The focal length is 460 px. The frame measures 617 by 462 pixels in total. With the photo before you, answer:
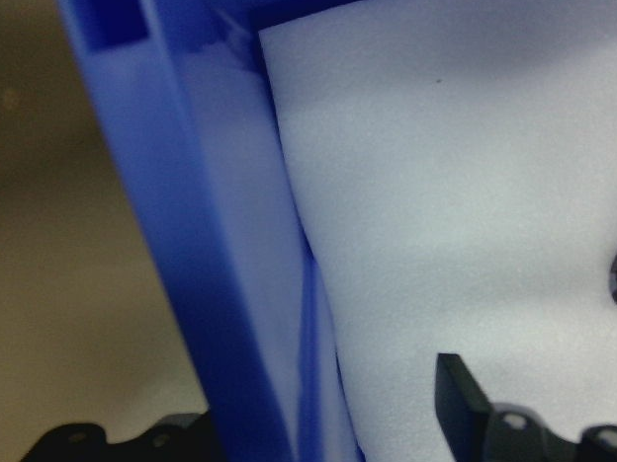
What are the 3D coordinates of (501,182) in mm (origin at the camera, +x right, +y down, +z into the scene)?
(78, -20, 183)

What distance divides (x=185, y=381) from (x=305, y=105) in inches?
5.43

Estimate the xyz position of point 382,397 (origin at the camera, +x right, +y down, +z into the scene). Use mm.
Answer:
(34, 77, 211)

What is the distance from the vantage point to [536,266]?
0.627 feet

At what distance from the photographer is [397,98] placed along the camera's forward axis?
17.9 cm

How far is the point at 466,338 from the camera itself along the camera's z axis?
0.200 metres

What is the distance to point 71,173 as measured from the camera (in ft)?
0.632

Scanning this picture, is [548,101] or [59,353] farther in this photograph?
[59,353]

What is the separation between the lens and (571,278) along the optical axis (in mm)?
192

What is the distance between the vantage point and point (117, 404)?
0.721 feet

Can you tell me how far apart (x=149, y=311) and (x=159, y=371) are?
1.20 inches

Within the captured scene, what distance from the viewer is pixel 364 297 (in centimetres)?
19.8

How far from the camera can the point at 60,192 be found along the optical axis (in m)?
0.195

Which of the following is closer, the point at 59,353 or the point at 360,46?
the point at 360,46

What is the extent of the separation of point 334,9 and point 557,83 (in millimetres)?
89

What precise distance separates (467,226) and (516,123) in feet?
0.145

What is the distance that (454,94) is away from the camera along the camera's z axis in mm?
177

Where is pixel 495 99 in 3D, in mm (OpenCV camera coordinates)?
(72, -51, 176)

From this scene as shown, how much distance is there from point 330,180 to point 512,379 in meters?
0.122

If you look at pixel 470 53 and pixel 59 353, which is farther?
pixel 59 353

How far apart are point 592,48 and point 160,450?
194 millimetres
